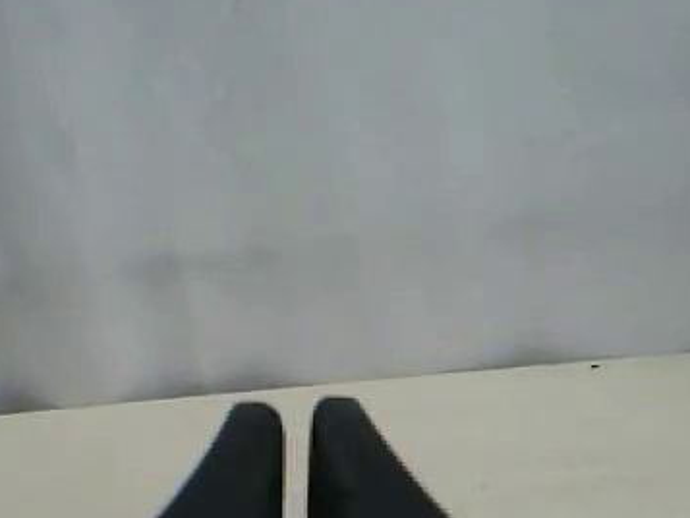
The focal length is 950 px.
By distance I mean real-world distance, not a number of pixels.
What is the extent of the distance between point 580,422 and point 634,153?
190mm

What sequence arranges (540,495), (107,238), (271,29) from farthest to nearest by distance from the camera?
(107,238)
(271,29)
(540,495)

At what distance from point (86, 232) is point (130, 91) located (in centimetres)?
11.6

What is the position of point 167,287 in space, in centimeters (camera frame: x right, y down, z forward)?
(-13.7, 2.2, 72.4)

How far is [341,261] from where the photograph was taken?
0.714 m

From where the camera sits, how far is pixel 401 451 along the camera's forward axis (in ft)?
2.080

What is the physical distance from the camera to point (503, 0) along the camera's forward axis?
0.650 metres

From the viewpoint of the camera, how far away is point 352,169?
690mm

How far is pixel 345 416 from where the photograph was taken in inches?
4.41

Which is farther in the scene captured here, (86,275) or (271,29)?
(86,275)

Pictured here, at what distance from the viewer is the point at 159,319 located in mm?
733

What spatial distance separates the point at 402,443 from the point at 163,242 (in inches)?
9.15

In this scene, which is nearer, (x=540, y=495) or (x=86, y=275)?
(x=540, y=495)

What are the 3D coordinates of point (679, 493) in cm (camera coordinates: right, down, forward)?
(18.7, 13.2, 55.9)

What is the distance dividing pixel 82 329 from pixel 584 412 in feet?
1.241

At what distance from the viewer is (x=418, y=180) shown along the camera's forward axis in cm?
69.3

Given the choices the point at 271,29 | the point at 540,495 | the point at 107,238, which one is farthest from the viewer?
the point at 107,238

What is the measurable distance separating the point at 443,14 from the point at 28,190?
0.328m

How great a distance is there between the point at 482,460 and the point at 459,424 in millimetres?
50

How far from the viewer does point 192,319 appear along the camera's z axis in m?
0.732

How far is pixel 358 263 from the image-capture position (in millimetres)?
715

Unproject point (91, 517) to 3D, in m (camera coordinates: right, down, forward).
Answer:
(-0.160, 0.163, 0.593)

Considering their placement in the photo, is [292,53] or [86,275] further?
[86,275]
